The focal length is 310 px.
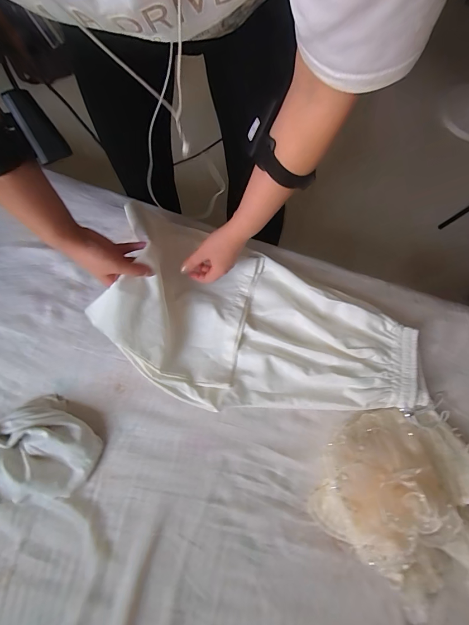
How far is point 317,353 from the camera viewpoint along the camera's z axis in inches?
21.29

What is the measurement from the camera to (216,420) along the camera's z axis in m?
0.530

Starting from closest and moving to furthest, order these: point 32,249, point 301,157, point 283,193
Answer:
point 301,157 < point 283,193 < point 32,249

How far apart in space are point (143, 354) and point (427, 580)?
541 mm

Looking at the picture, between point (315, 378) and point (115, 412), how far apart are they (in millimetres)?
348

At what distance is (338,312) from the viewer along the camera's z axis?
54.7cm

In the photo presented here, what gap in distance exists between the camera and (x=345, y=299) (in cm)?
55.0

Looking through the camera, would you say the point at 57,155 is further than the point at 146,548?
No

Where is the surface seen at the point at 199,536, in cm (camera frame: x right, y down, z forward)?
(-5.6, 35.5, 48.8)

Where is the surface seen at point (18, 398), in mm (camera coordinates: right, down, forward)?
(-371, 147, 529)

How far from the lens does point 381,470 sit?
456mm

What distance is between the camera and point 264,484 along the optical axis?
20.15 inches

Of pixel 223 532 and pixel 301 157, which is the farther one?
pixel 223 532

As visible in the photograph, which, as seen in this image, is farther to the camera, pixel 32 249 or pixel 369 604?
pixel 32 249

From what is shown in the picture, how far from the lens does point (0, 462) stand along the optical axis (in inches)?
18.38

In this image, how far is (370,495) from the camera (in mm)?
433

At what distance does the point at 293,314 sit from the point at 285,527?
34.8 cm

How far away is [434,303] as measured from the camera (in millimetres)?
600

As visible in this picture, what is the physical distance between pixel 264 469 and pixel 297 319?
0.856 ft

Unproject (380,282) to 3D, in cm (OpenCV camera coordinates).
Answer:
(29.3, -6.0, 61.7)

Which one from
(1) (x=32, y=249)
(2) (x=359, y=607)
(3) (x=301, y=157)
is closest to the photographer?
(3) (x=301, y=157)

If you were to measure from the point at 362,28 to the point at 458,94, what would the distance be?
1.658 m

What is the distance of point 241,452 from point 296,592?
0.219 metres
